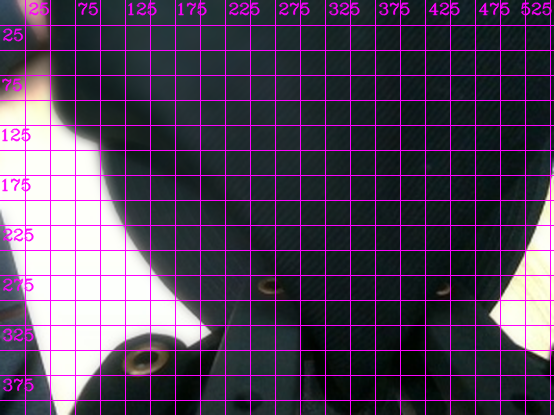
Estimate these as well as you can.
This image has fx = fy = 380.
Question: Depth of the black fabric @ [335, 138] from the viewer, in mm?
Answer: 66 mm

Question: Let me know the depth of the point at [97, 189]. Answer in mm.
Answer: 437 mm

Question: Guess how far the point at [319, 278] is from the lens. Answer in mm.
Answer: 70 mm

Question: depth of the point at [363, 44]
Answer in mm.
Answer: 64 mm

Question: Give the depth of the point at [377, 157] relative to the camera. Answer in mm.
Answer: 66 mm

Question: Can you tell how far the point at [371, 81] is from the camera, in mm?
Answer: 64 mm

